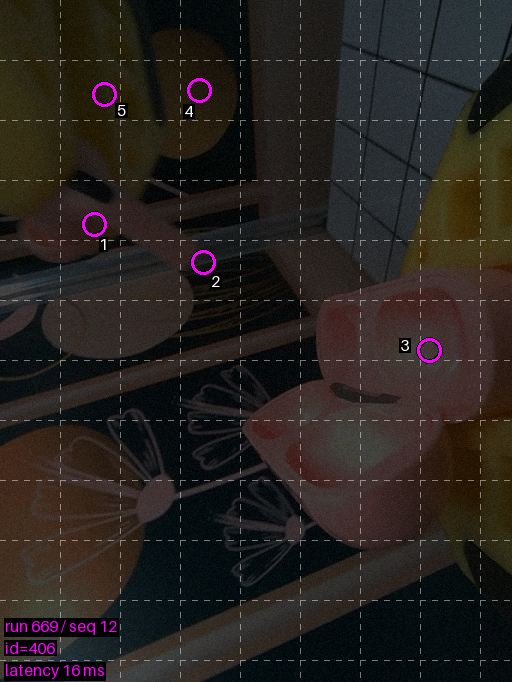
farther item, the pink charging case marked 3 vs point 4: point 4
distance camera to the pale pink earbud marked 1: 3.0 inches
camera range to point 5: 3.2 inches
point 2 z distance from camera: 32.2 inches
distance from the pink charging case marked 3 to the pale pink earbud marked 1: 2.3 inches
